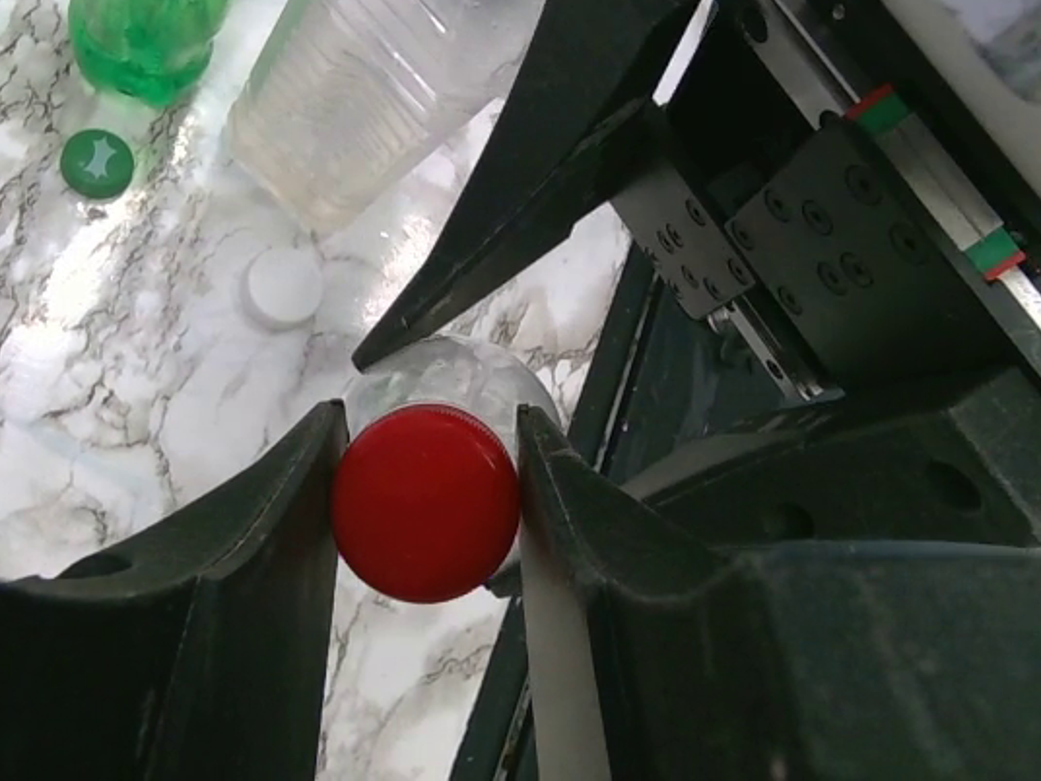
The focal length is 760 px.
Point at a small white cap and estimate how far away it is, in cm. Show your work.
Pixel: (284, 286)
Edges: (241, 289), (321, 289)
Size in pixels = 321 - 241 = 80 px
Actual size ~ 3.9 cm
Depth = focal length * actual size / size in pixels = 760 * 3.9 / 80 = 37.0 cm
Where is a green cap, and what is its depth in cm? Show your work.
Pixel: (98, 160)
Edges: (97, 131), (97, 199)
Size in pixels = 199 - 131 = 68 px
Actual size ~ 3.0 cm
Depth = focal length * actual size / size in pixels = 760 * 3.0 / 68 = 33.5 cm
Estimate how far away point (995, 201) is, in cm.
10.4
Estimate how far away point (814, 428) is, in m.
0.127
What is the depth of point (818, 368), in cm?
17.2
